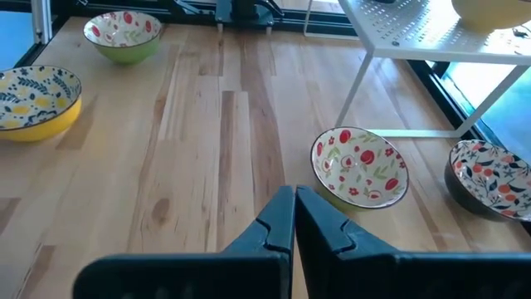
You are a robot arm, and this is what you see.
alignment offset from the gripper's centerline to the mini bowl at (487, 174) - right: 30.2 cm / down: 11.2 cm
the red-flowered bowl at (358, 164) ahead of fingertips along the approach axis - 25.0 cm
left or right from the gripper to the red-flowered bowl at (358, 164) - right
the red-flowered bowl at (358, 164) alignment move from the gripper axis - right: 11.3 cm / down: 9.6 cm
